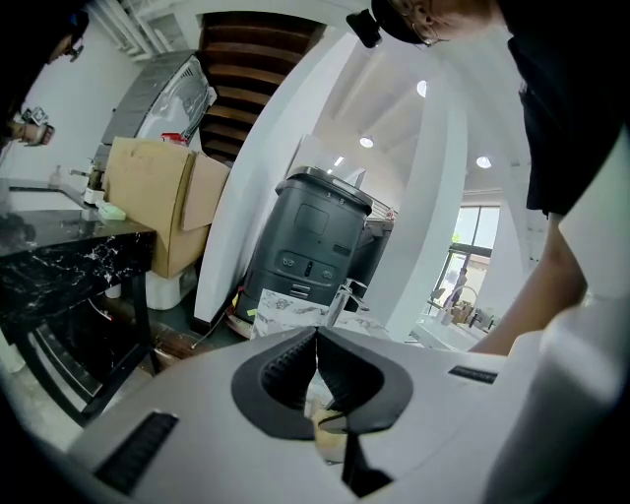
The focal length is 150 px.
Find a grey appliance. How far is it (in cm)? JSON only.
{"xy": [309, 246], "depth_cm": 76.4}
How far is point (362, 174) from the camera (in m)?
4.91
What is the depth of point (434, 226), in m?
0.54
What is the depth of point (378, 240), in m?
1.05
